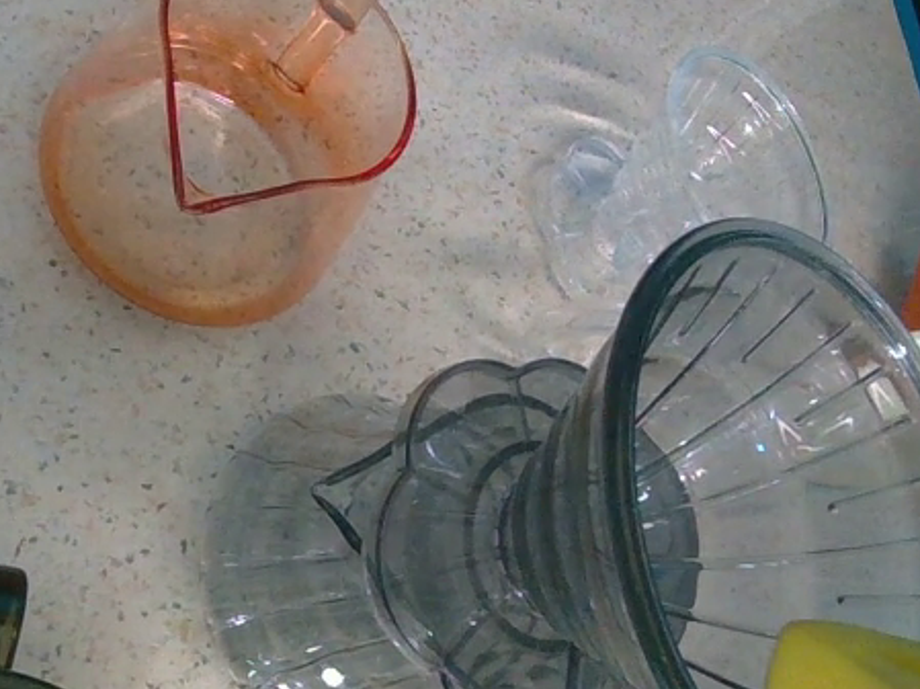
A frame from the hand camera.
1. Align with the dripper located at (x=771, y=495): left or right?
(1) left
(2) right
2
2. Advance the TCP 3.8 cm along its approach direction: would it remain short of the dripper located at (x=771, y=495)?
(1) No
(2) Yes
2
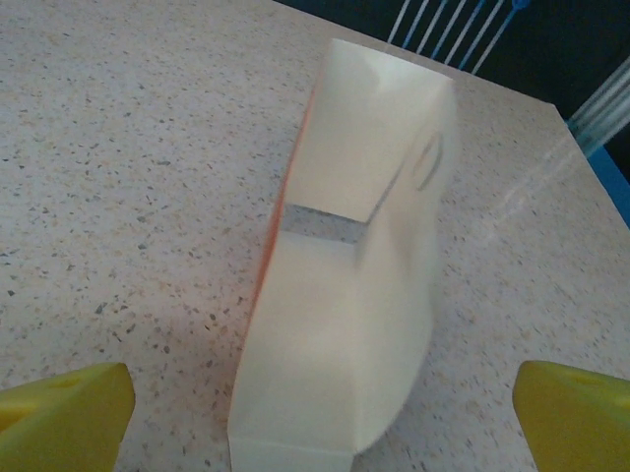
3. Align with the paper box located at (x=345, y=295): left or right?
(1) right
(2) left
1
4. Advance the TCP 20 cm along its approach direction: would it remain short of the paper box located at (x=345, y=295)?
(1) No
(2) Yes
1
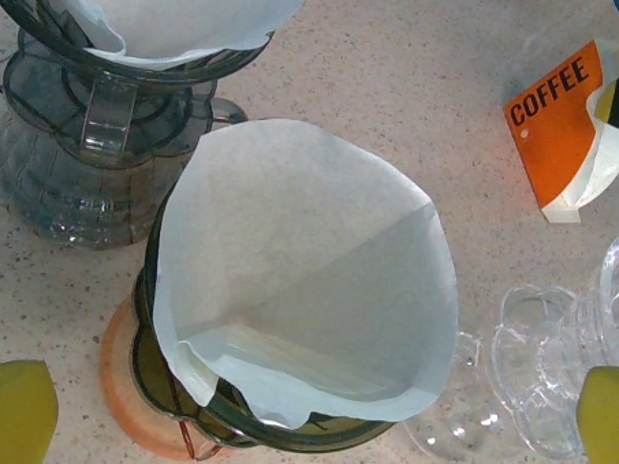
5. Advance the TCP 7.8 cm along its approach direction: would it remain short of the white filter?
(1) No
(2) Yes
2
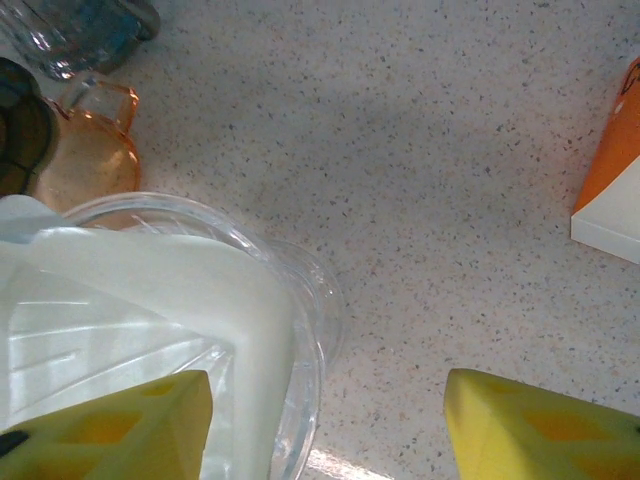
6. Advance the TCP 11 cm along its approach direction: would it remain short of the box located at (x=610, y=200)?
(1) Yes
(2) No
1
